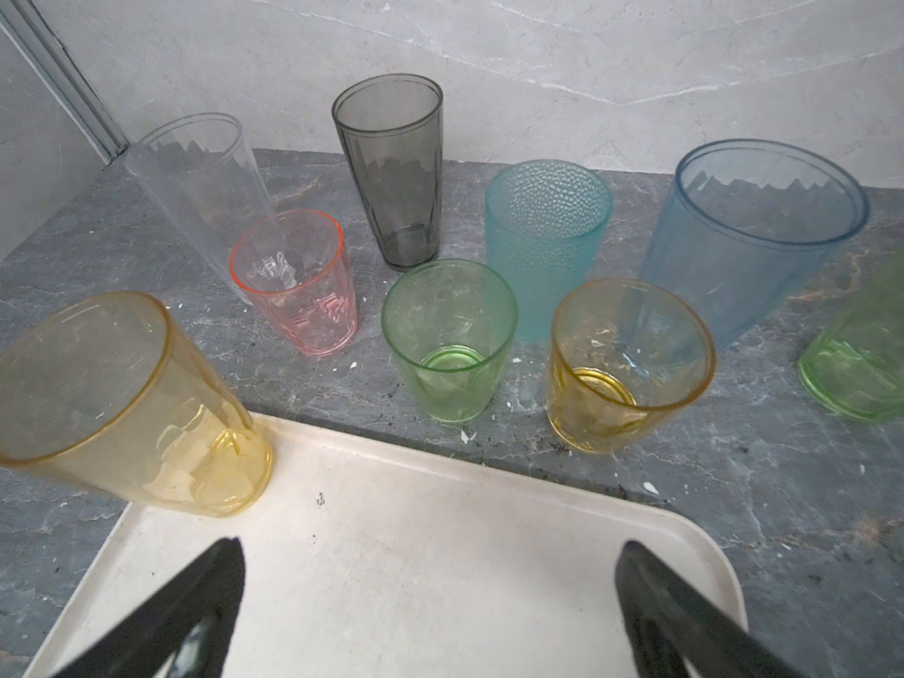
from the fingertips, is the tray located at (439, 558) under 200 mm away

Yes.

